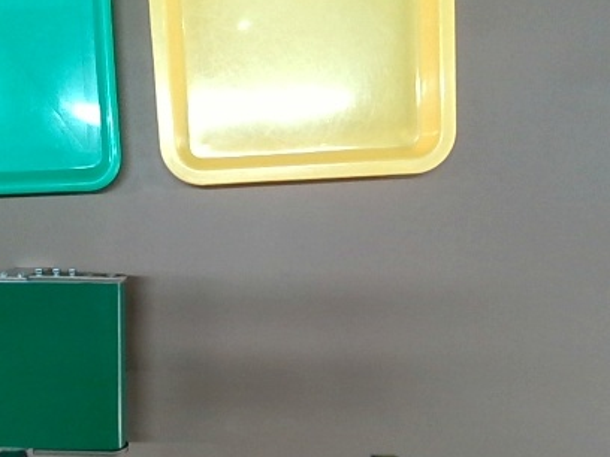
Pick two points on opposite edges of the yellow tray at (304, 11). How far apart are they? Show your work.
Physical span ≈ 26.6 cm
Opposite edges: (154, 41), (453, 41)
Apparent span = 453 - 154 = 299 px
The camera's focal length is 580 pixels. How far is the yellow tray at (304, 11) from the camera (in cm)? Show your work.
Distance = focal length × physical span / apparent span = 580 × 26.6 / 299 = 51.6 cm
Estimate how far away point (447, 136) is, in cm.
51.8
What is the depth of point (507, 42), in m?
0.528
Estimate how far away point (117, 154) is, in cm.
52.8
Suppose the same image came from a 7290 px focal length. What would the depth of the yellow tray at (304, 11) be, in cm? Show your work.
Distance = focal length × physical span / apparent span = 7290 × 26.6 / 299 = 648.5 cm
